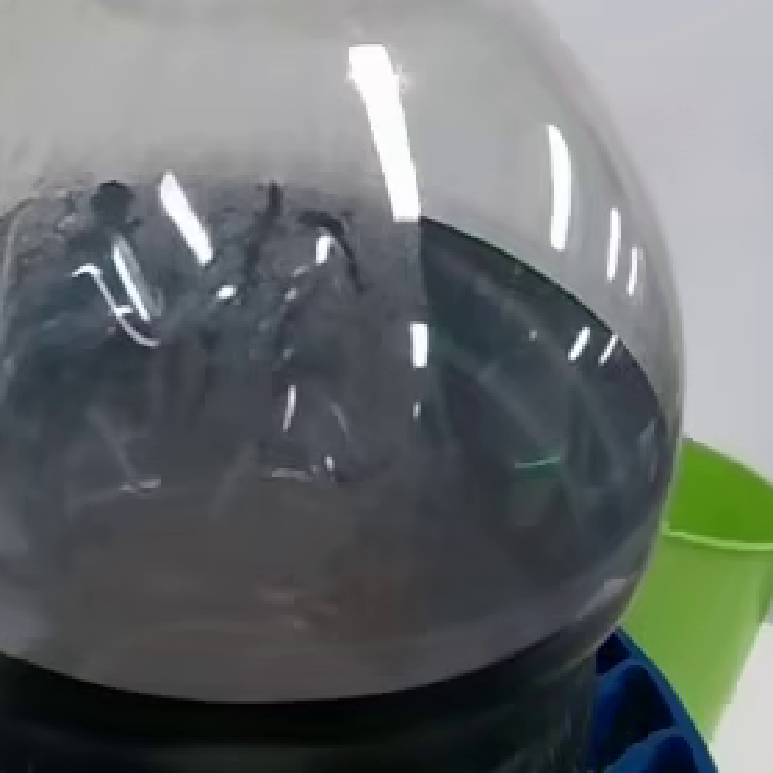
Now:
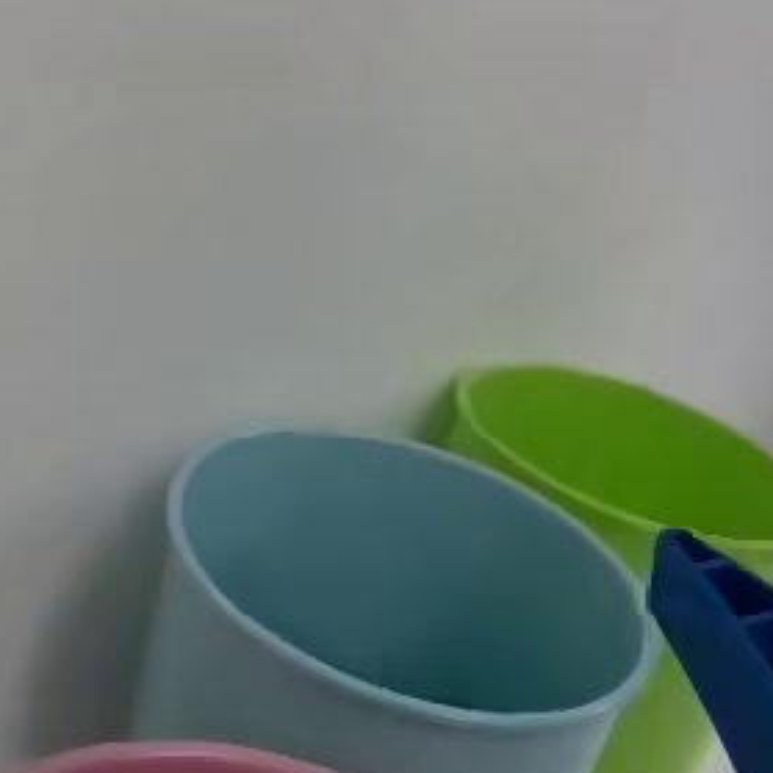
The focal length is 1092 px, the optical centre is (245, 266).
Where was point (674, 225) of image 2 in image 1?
[705, 293]
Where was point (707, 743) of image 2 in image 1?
[719, 723]
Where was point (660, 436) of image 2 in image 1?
[690, 470]
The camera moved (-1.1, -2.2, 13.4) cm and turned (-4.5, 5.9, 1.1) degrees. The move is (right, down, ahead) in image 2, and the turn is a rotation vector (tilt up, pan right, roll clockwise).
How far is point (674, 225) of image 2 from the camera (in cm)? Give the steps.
In image 1: (705, 293)
Lens distortion: small
Without the rotation = (705, 293) rotated by (4.5, -5.9, -1.1) degrees = (578, 200)
Shift in x = 578 - 674 = -96 px
Pixels from centre = 578 - 245 = 333 px
Depth = (focal length * move right - pixels from centre * move ahead) / shift = (1092 * (-1.1) - 333 * 13.4) / (-96) = (-1201.2 - 4462.2) / (-96) = -5663.4 / (-96) = 59.0 cm
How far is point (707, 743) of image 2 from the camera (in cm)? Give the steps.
In image 1: (719, 723)
Lens distortion: small
Without the rotation = (719, 723) rotated by (4.5, -5.9, -1.1) degrees = (587, 603)
Shift in y = 603 - 743 = -140 px
Pixels from centre = 603 - 266 = 337 px
Depth = (focal length * move down - pixels from centre * move ahead) / shift = (1092 * (-2.2) - 337 * 13.4) / (-140) = (-2402.4 - 4515.8) / (-140) = -6918.2 / (-140) = 49.4 cm
